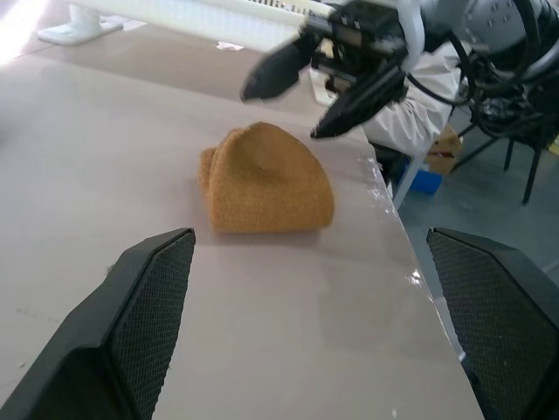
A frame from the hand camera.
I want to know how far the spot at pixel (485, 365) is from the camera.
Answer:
75 millimetres
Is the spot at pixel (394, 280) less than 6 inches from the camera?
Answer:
Nope
